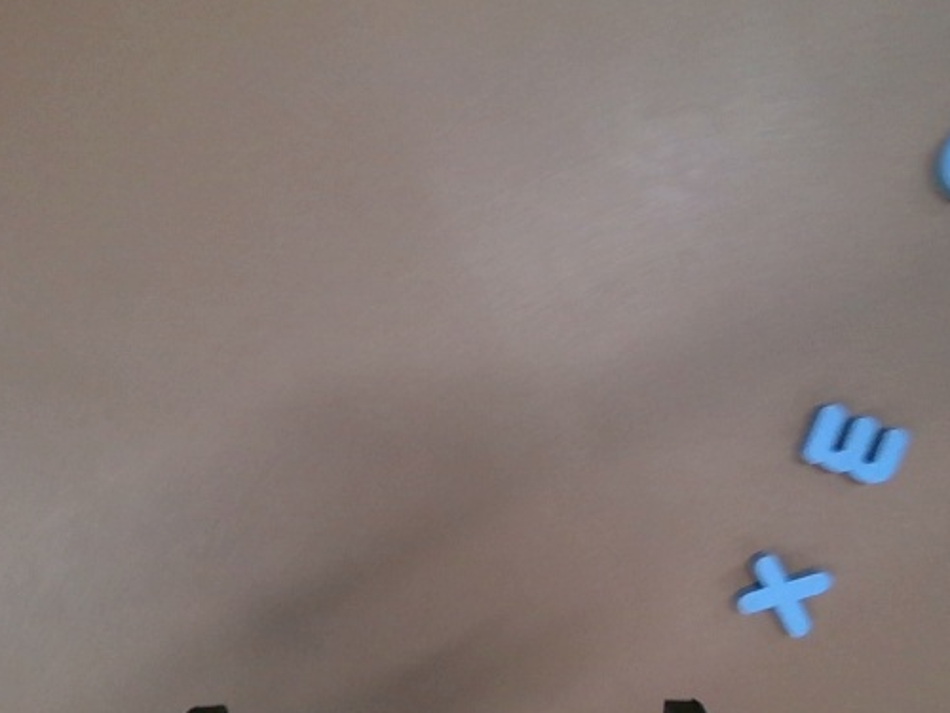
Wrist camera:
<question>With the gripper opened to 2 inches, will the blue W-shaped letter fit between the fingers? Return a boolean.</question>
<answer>True</answer>
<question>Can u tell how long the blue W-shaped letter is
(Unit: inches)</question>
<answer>Roughly 1.5 inches.</answer>
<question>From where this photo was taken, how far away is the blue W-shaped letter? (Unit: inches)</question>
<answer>Roughly 11.4 inches.</answer>
